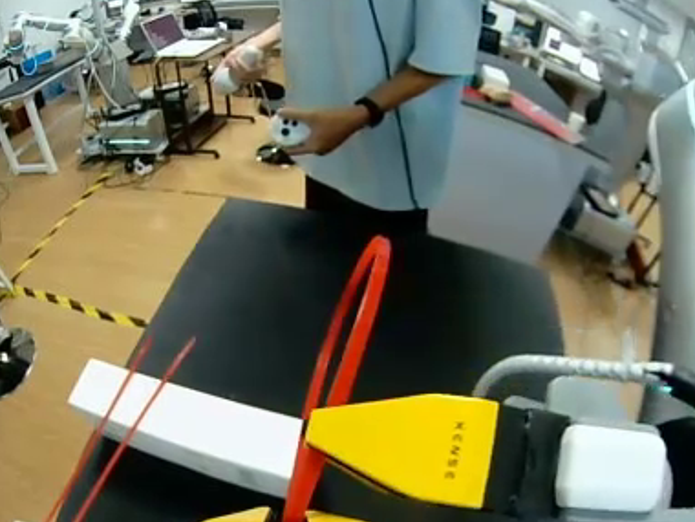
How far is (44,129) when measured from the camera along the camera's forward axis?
9.589 ft

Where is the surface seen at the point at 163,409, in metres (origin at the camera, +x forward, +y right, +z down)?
(0.339, -0.185, 0.146)

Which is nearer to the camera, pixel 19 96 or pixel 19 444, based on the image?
pixel 19 444

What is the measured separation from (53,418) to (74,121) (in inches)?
124.83

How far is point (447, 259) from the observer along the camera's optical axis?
28.34 inches

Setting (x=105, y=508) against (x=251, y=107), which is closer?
(x=105, y=508)

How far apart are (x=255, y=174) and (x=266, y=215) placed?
164.3 cm

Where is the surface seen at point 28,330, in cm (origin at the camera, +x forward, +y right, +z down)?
(132.0, -145.4, 24.2)

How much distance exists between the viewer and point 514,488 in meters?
0.075

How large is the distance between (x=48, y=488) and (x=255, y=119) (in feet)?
9.101

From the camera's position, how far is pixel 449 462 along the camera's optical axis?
80 millimetres

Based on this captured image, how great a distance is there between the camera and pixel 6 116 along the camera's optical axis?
2.782 metres

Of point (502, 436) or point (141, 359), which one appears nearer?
point (502, 436)

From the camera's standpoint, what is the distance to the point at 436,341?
58.2 centimetres

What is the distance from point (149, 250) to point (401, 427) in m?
1.930

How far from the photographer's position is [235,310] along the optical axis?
0.576m

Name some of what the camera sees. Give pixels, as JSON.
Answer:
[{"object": "red strap", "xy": [339, 352]}]

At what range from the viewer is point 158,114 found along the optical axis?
2212 millimetres
